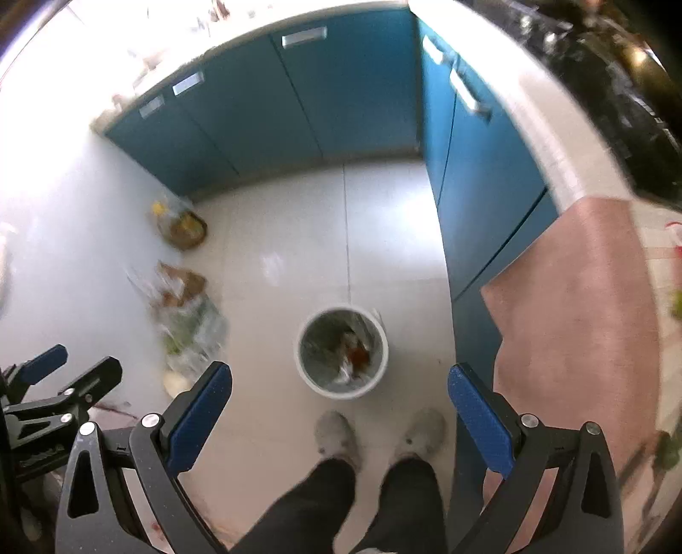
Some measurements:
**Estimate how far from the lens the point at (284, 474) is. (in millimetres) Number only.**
851

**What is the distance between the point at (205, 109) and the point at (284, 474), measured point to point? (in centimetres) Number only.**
142.8

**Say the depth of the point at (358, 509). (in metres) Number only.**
0.758

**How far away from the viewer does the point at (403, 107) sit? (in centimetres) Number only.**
77.4

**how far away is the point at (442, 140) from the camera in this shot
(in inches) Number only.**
23.8

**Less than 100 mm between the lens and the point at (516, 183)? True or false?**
false

